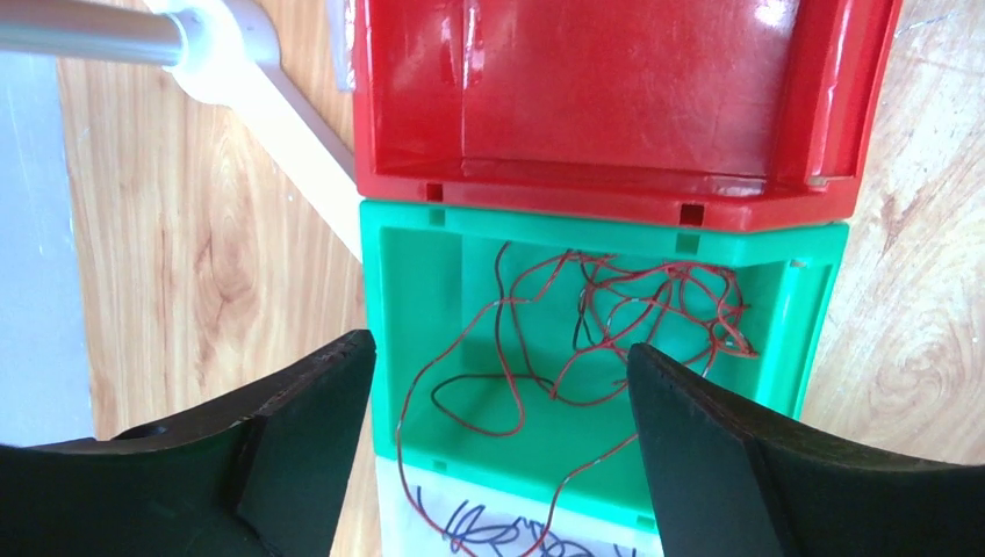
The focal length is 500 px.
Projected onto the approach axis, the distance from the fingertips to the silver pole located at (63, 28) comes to 12 cm.
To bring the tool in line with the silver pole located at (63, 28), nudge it left.
